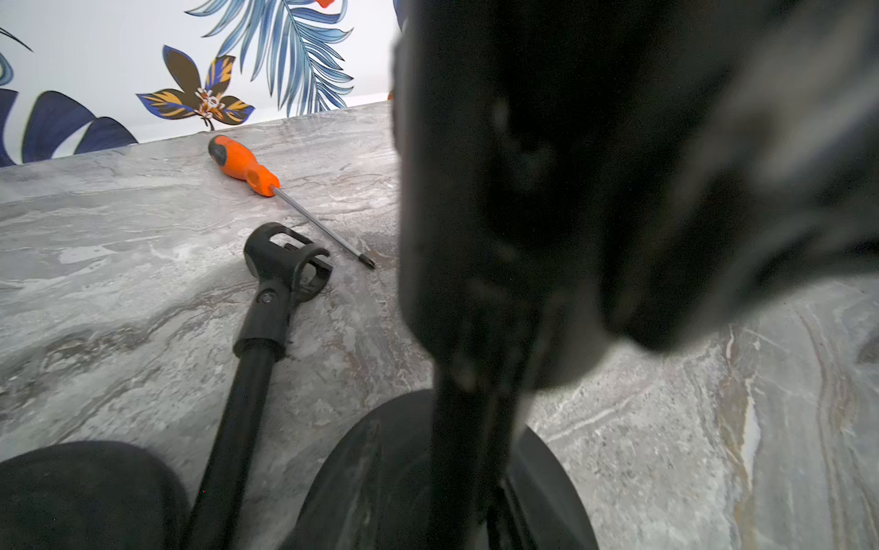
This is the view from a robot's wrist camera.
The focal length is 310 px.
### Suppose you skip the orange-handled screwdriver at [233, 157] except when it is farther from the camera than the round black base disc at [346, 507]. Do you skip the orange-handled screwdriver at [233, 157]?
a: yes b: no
b

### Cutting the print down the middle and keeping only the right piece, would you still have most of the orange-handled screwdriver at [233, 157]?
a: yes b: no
b

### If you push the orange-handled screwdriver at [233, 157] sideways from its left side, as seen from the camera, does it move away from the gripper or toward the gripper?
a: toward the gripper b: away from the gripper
a

